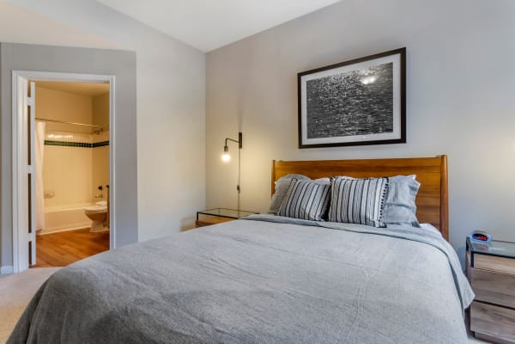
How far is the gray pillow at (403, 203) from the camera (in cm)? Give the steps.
Endpoints: (400, 175), (400, 224)
Physical size ~ 36.1 cm
Apparent size = 224 - 175 = 49 px
Focal length ~ 260 px
Depth = focal length * physical size / apparent size = 260 * 36.1 / 49 = 191.6 cm
